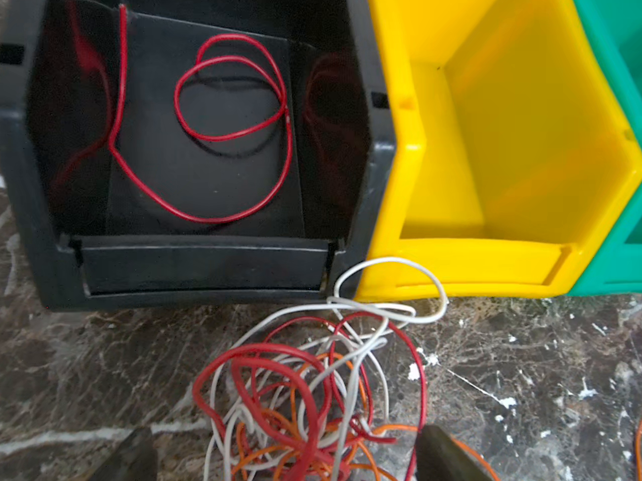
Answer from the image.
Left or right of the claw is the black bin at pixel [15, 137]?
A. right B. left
B
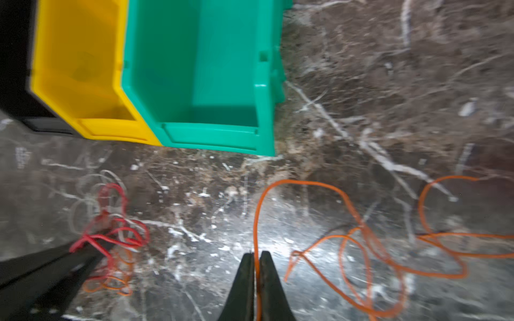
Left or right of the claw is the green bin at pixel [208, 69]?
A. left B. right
A
